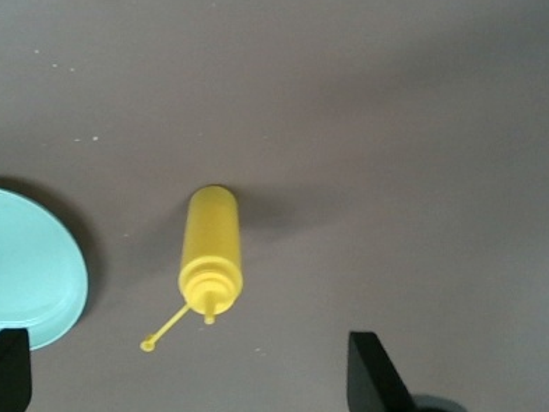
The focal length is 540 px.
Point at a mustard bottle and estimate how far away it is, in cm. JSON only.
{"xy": [210, 253], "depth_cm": 41.3}
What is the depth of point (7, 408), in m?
0.14
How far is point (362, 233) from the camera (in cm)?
54.7
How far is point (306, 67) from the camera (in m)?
0.49
